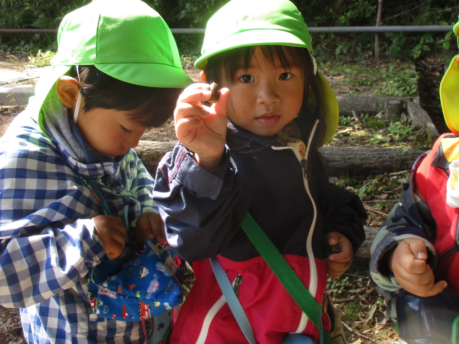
Which one's further back, the cut log at x=330, y=156 or the green sun hat at x=115, y=46? cut log
